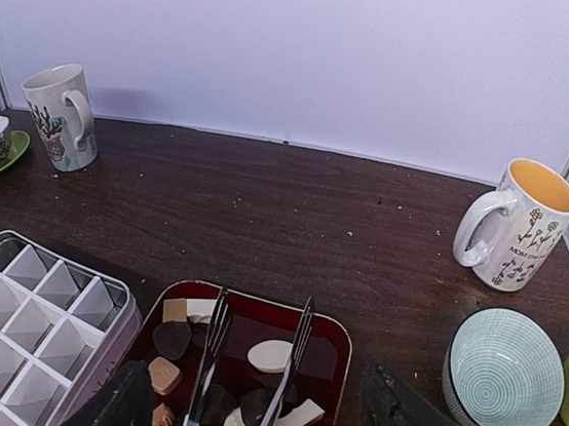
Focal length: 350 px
[request] From the fingertips, how far forward (along the gripper axis) is the ribbed bowl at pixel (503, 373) (cm)? Just the number.
[reply] 7.2
[request] left/right distance from the fingertips to the ribbed bowl
Give it in cm. Just the number. Count right as positive.
[reply] 21.3
[request] Must the jaws be moved left so they line up with the orange-lined mug? (Y/N)
[reply] N
[request] The dark red tray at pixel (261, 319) within 10 cm of the fingers' ends? (Y/N)
[reply] N
[request] My fingers vs the chocolate at pixel (173, 337): how far apart, left to right (cm)? Just the number. Count right as positive.
[reply] -6.3
[request] How far forward of the tool tip is the white gridded box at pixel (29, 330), along the tool axis (cm)? Just the number.
[reply] 10.8
[request] Along the gripper's pointing direction, would the chocolate at pixel (173, 337) lie beyond a 7 cm advance? (Y/N)
[reply] Y
